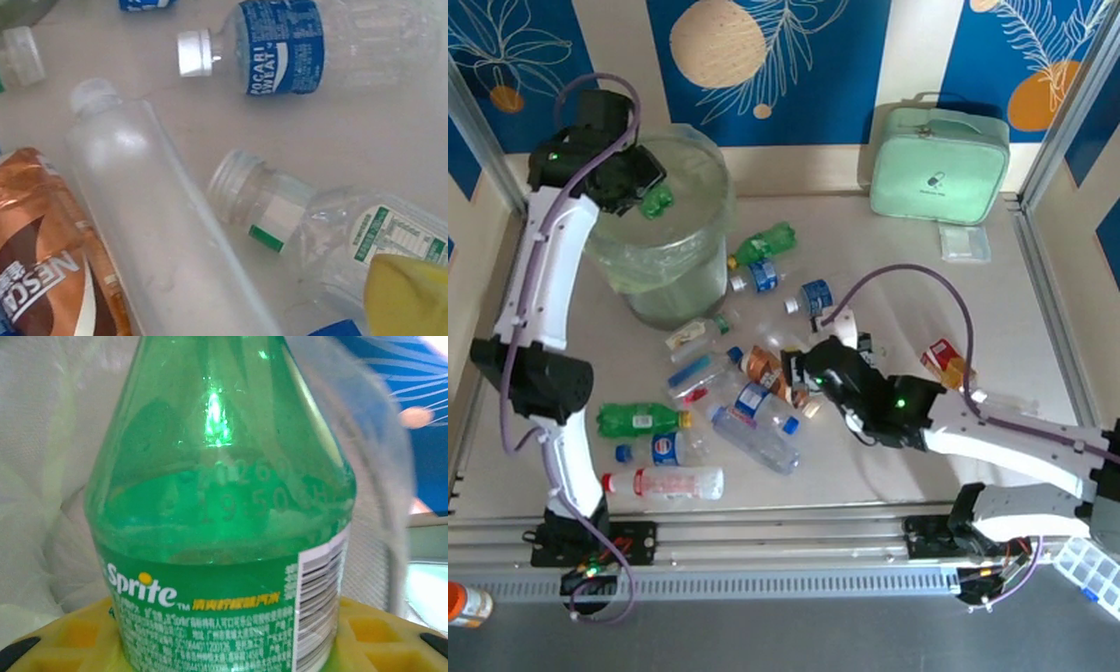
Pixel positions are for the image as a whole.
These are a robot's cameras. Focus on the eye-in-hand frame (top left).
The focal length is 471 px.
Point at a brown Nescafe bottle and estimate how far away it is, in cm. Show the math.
Location: (60, 281)
Edges: (5, 310), (111, 257)
Apparent span = √((111 − 5)² + (310 − 257)²) = 119 px
Actual span ≈ 5.5 cm
Distance from the camera = focal length × actual span / apparent span = 471 × 5.5 / 119 = 21.8 cm
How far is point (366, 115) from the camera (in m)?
0.316
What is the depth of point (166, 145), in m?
0.255
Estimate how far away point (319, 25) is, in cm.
28.3
